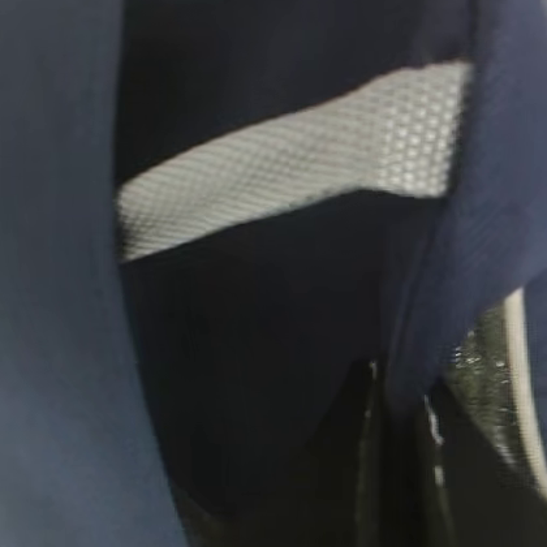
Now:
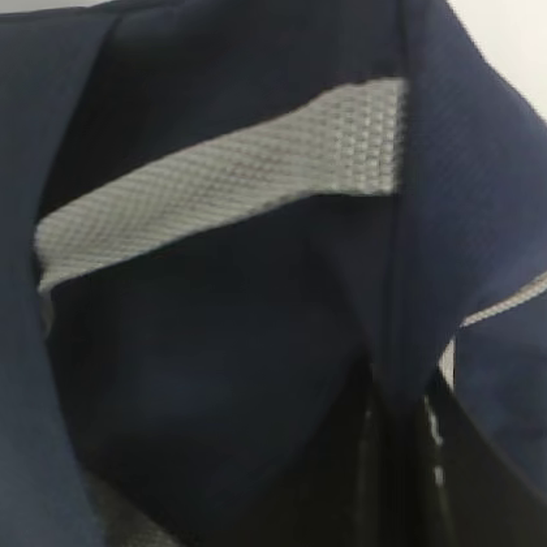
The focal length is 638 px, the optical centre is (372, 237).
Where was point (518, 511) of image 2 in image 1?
on the gripper
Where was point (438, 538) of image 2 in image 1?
on the gripper
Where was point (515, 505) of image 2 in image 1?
on the gripper
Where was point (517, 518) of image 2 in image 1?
on the gripper
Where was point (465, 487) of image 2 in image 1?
on the gripper
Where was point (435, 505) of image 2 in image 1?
on the gripper
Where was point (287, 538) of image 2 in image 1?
on the gripper
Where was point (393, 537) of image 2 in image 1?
on the gripper
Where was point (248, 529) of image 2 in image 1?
on the gripper
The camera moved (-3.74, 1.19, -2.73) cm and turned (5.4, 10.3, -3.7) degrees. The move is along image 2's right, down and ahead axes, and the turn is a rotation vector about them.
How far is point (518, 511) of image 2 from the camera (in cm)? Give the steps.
Match in image 1: it moves with the camera, so can't triangulate
Estimated depth ≈ 7.2 cm
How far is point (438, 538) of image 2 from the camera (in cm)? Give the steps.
Match in image 1: it moves with the camera, so can't triangulate
Estimated depth ≈ 6.7 cm
